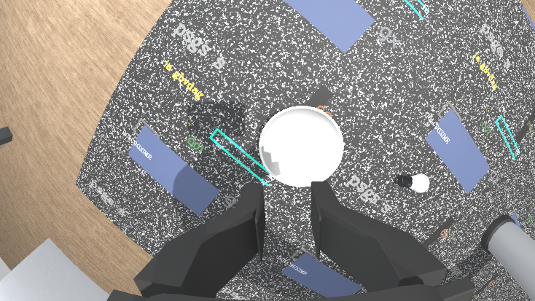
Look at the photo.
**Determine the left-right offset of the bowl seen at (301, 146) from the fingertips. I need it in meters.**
About 0.021 meters right.

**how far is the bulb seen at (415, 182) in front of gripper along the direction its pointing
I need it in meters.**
Around 0.180 meters to go.

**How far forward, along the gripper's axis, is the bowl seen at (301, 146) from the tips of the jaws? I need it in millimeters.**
206 millimeters from the fingertips.

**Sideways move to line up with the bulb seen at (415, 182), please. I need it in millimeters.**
Should be 181 millimeters right.

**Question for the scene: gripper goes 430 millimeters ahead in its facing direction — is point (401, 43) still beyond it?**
No

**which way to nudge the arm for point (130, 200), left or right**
Pretty sure it's left.

